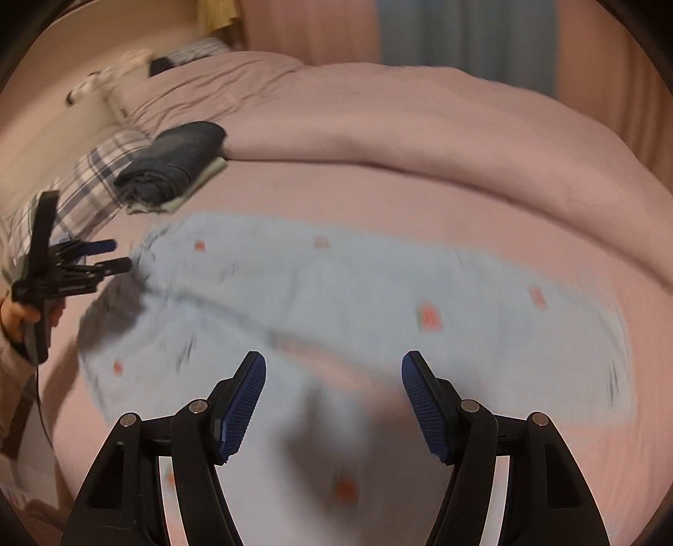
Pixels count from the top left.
The point at (x=219, y=133) is at a depth of 41.9 centimeters.
Between the point at (x=214, y=179) and the point at (x=467, y=100), the distance is 47.0 centimeters.
A straight line from the point at (x=239, y=137) to the point at (x=183, y=206) would be 17.7 centimeters long.
A string stretched from the point at (x=287, y=64) to the point at (x=418, y=236) would measure 91.3 centimeters.
Seen from the camera, the point at (x=287, y=64) lies at a depth of 68.0 centimeters.
Of the point at (x=418, y=236) and the point at (x=239, y=137), the more distant from the viewpoint is the point at (x=239, y=137).
From where the picture was taken, the point at (x=214, y=179) is about 38.4 centimeters away.
